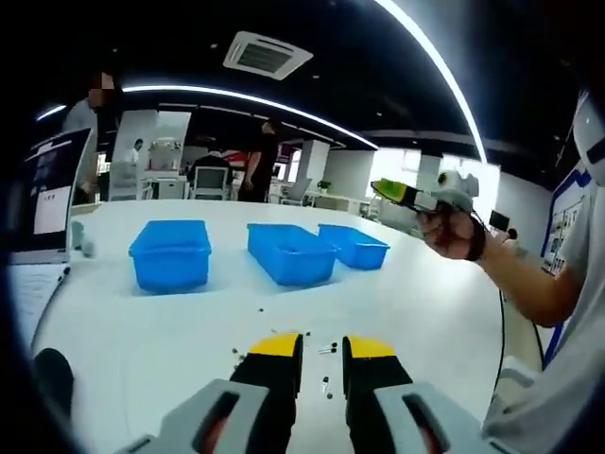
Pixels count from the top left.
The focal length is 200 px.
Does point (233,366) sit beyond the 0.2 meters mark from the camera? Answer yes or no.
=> no
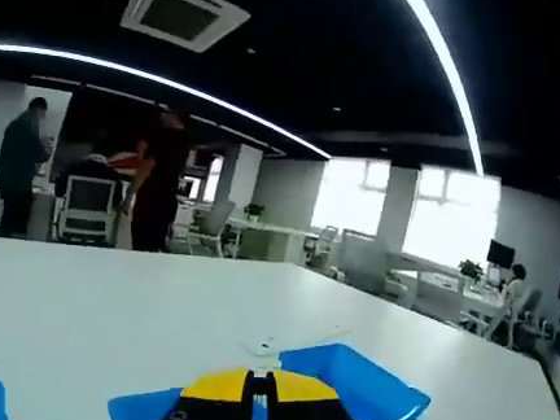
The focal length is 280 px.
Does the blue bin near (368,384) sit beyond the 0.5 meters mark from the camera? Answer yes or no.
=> no
